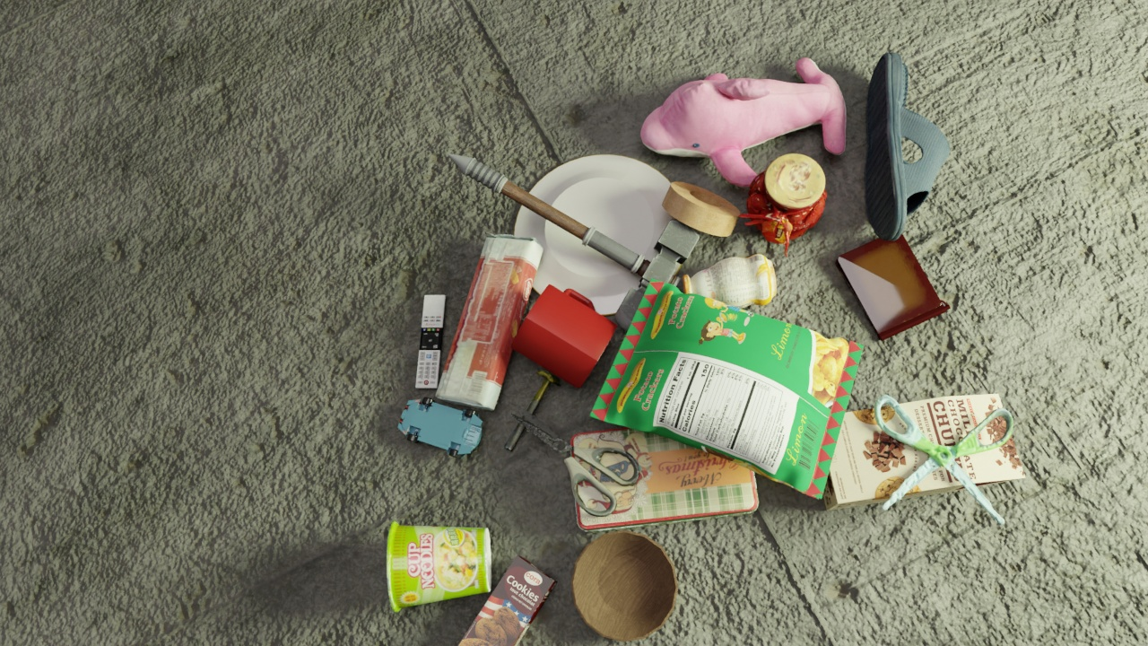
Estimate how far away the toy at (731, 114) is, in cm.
103.7
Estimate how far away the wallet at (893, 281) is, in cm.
99.8
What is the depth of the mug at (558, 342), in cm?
99.1
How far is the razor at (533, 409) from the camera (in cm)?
99.7
